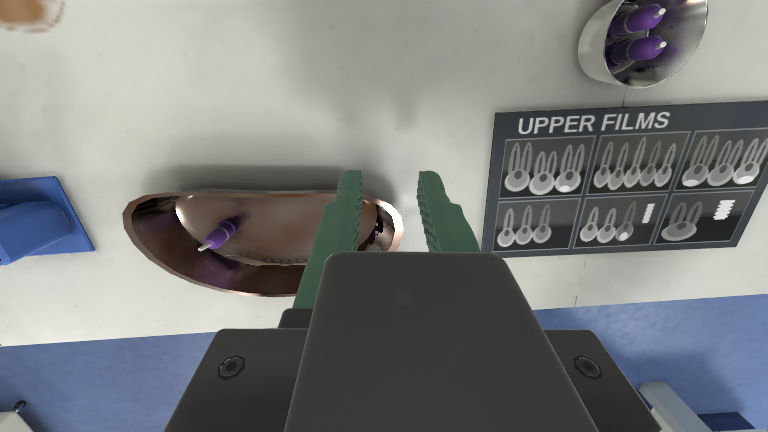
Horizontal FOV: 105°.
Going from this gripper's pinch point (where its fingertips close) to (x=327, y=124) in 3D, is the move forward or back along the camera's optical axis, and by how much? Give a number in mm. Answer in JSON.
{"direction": "forward", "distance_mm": 61}

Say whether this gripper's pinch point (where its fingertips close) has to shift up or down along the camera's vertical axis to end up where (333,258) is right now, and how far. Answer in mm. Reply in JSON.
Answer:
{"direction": "down", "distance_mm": 25}

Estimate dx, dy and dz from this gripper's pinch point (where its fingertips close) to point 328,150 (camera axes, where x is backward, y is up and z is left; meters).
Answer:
(-0.069, 0.034, 0.048)

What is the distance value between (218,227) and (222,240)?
13 millimetres

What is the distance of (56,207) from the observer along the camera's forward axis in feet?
0.797

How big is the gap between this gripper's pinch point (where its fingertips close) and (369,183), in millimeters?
83

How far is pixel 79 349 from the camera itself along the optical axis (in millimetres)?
1504

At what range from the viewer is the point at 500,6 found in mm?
201

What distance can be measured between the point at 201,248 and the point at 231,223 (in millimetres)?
36

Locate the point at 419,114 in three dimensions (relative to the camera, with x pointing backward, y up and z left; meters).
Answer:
(-0.228, 0.078, -0.027)

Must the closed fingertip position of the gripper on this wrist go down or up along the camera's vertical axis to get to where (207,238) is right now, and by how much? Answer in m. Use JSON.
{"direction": "down", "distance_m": 0.035}

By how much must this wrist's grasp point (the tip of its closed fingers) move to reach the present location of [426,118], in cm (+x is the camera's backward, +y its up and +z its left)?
(-6.1, 5.7, -2.9)

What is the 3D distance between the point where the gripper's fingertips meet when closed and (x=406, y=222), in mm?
101

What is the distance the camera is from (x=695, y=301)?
1463 millimetres

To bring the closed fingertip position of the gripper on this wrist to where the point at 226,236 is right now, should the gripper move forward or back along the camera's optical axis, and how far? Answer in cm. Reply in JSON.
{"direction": "forward", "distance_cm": 7.5}

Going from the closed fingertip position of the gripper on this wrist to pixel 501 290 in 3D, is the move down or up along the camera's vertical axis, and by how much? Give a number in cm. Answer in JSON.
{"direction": "down", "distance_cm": 2.9}

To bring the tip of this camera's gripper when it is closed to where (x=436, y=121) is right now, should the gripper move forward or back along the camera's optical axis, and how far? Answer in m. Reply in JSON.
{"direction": "forward", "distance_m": 0.062}

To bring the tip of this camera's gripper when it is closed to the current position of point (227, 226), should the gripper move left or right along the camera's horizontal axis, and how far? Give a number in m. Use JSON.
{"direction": "left", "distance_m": 0.134}

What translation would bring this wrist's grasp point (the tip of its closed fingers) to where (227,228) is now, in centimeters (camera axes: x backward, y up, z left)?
(-7.9, -2.8, 13.4)
